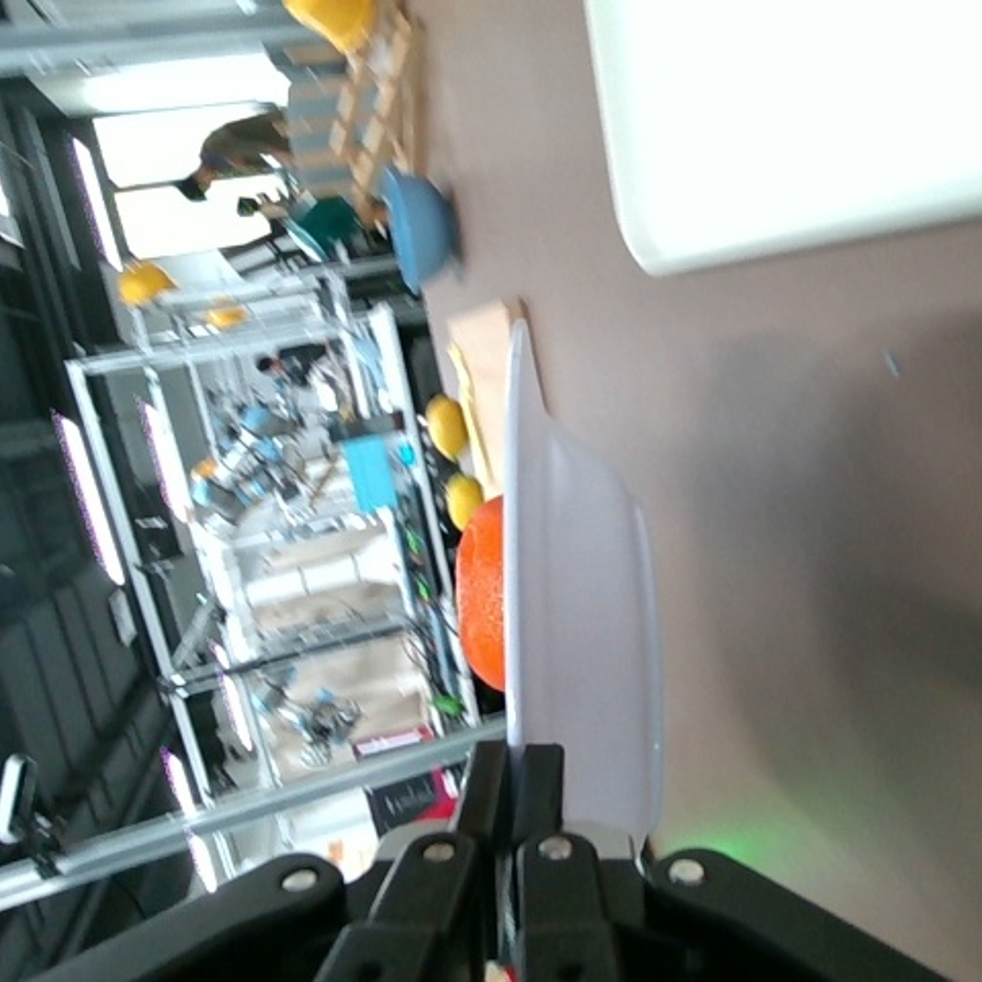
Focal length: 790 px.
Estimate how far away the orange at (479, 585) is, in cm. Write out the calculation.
Physical size ~ 5.4 cm
Opposite edges: (479, 508), (481, 678)
Size in pixels = sqrt((481 - 479)**2 + (678 - 508)**2) = 170 px
Distance = focal length * physical size / size in pixels = 790 * 5.4 / 170 = 25.1 cm
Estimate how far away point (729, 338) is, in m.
0.355
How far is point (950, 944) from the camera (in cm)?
29.9
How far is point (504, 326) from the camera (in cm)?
71.0
